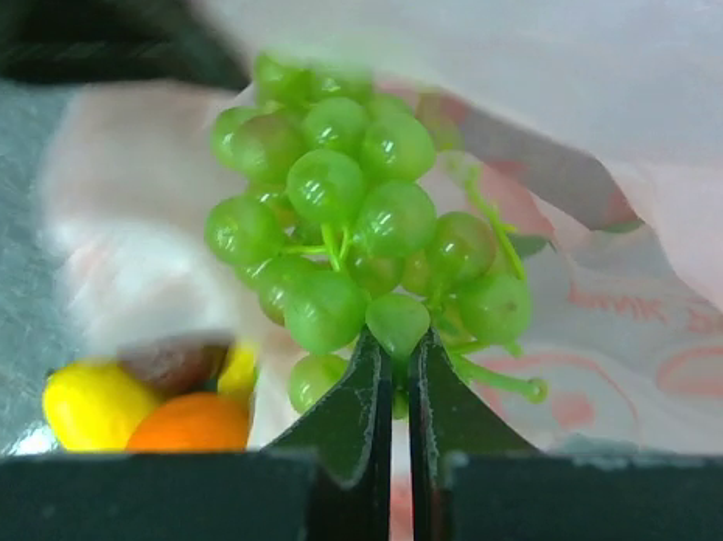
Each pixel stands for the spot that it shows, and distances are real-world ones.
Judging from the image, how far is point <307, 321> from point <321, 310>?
4mm.
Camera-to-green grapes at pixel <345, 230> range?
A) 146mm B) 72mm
A) 146mm
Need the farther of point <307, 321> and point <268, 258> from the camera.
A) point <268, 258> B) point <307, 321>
A) point <268, 258>
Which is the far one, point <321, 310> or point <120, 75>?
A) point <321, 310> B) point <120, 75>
B) point <120, 75>
